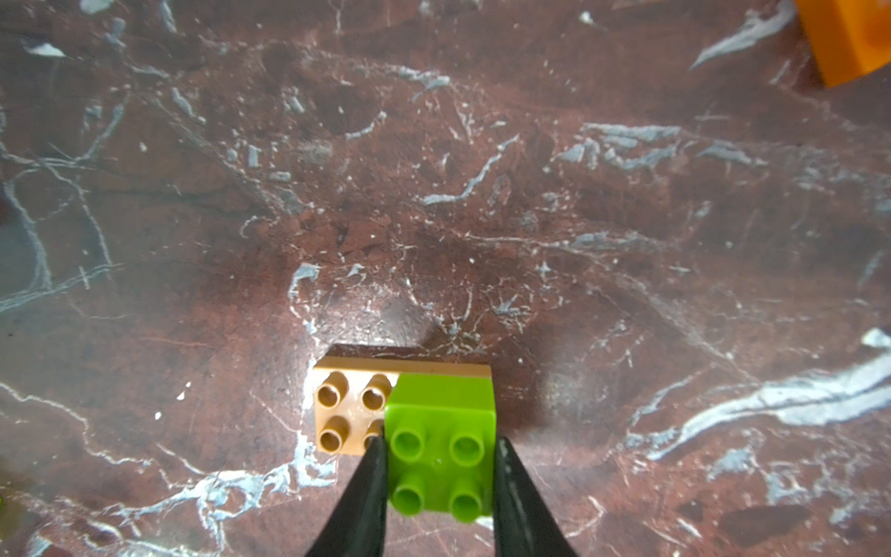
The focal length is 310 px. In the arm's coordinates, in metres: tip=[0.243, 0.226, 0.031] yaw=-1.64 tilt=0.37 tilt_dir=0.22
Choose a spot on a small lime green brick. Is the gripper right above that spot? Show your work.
Small lime green brick: pixel (441, 409)
Going straight down, the gripper lands at: (440, 452)
Error right in the picture: about 0.001 m
Error up in the picture: about 0.016 m
Picture right, in the arm's axes = (cos(yaw), sin(yaw)) = (cos(-1.64), sin(-1.64)) = (-0.069, -0.998)
Picture up, in the arm's axes = (-sin(yaw), cos(yaw)) = (0.998, -0.069)
Move = error right * picture right + error up * picture up = 0.001 * (-0.069, -0.998) + 0.016 * (0.998, -0.069) = (0.016, -0.002) m
New position = tip + move = (0.243, 0.226) + (0.016, -0.002) = (0.259, 0.224) m
Length of the move = sqrt(0.016^2 + (-0.002)^2) = 0.016 m
Lined up (within 0.02 m)? 0.016 < 0.02, so yes
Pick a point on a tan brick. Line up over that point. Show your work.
Tan brick: pixel (347, 409)
Going straight down, the gripper lands at: (440, 452)
Error right in the picture: about -0.033 m
Error up in the picture: about 0.005 m
Picture right, in the arm's axes = (cos(yaw), sin(yaw)) = (cos(-1.64), sin(-1.64)) = (-0.069, -0.998)
Picture up, in the arm's axes = (-sin(yaw), cos(yaw)) = (0.998, -0.069)
Move = error right * picture right + error up * picture up = -0.033 * (-0.069, -0.998) + 0.005 * (0.998, -0.069) = (0.007, 0.033) m
New position = tip + move = (0.243, 0.226) + (0.007, 0.033) = (0.250, 0.259) m
Length of the move = sqrt(0.007^2 + 0.033^2) = 0.034 m
Lined up before the move (within 0.02 m)? 0.034 >= 0.02, so no
